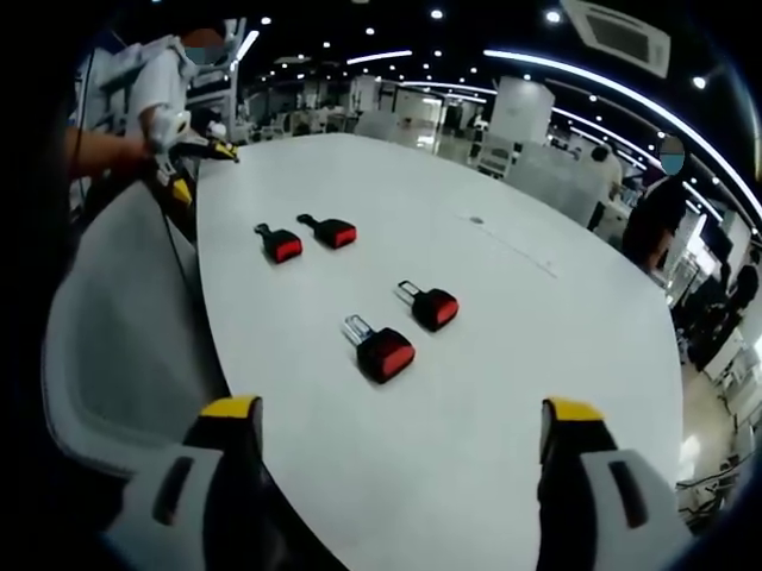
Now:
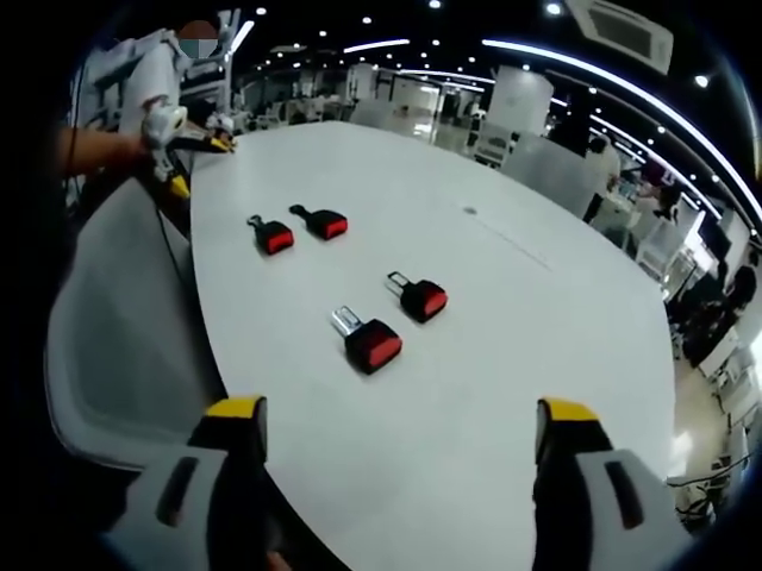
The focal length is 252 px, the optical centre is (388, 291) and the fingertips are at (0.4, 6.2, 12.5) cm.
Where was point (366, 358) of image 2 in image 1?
[379, 366]
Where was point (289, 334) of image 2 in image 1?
[299, 343]
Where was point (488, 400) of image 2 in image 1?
[499, 407]
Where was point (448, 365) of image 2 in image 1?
[460, 374]
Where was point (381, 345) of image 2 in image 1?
[394, 354]
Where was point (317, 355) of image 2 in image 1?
[328, 364]
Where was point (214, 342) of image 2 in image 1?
[220, 347]
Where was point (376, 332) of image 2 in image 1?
[389, 340]
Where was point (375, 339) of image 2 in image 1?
[388, 348]
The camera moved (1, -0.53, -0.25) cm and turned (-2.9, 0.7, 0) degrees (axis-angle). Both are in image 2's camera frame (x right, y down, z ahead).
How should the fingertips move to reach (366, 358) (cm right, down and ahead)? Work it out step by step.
Match in image 1: (379, 366)
Lens distortion: small
With the camera's turn undone = (379, 366) rotated by (2.9, -0.7, 0) degrees = (376, 352)
Parallax in x = 376 − 366 = 10 px
Pixels from centre = 376 − 388 = -12 px
Depth = (focal length × move right − pixels from centre × move ahead) / parallax = (252 × 1 − (-12) × (-0.25)) / 10 = (252 − 3) / 10 = 249 / 10 = 24.9 cm
Right of the camera ≈ -2.3 cm
Down from the camera ≈ 6.8 cm
Offset = (right, down, depth) − fingertips = (-2.3, 6.8, 24.9) − (0.4, 6.2, 12.5) = (-2.7, 0.6, 12.4) cm
Between the fingers? no
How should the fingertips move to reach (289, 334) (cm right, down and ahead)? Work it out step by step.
Match in image 1: (299, 343)
Lens distortion: small
With the camera's turn undone = (299, 343) rotated by (2.9, -0.7, 0) degrees = (296, 330)
Parallax in x = 296 − 289 = 7 px, too small to triangulate
Depth by eye ≈ 27.9 cm
Right of the camera ≈ -11.7 cm
Down from the camera ≈ 5.2 cm
Offset = (right, down, depth) − fingertips = (-11.7, 5.2, 27.9) − (0.4, 6.2, 12.5) = (-12.1, -1.0, 15.4) cm
Between the fingers? no
